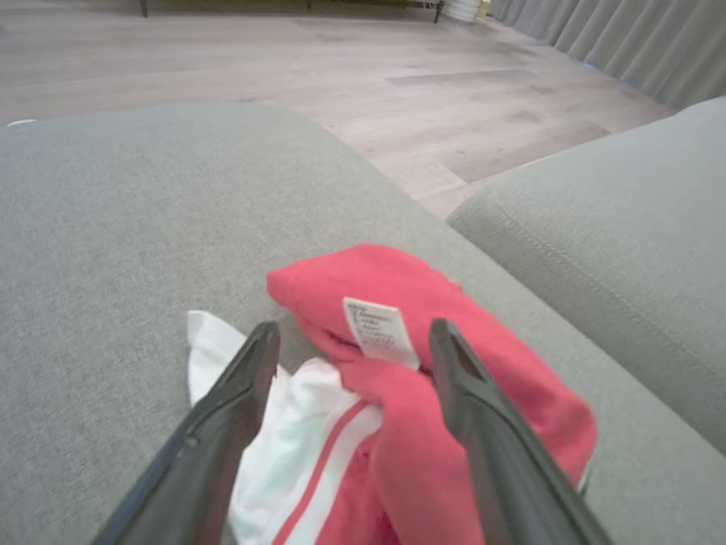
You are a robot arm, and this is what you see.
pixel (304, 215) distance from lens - 280 millimetres
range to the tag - 142 millimetres
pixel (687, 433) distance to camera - 231 millimetres
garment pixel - (395, 281)
